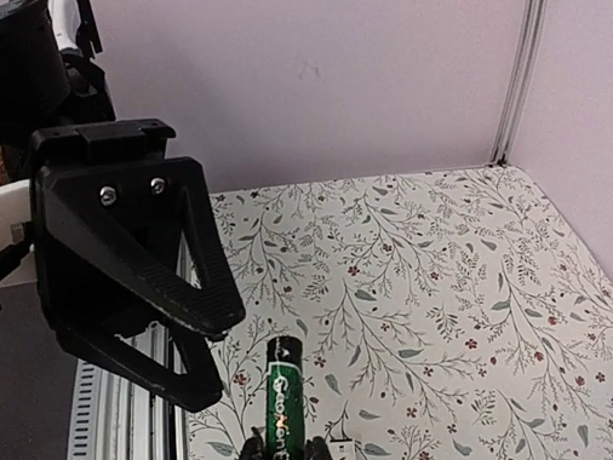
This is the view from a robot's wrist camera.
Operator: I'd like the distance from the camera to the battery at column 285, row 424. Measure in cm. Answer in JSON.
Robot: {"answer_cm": 9.2}
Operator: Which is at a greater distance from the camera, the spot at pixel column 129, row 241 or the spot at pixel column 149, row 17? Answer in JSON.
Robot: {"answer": "spot at pixel column 149, row 17"}
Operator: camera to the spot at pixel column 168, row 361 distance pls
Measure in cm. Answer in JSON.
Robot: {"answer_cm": 50.6}
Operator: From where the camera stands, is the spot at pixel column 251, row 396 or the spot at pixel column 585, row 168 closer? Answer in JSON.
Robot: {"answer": "spot at pixel column 251, row 396"}
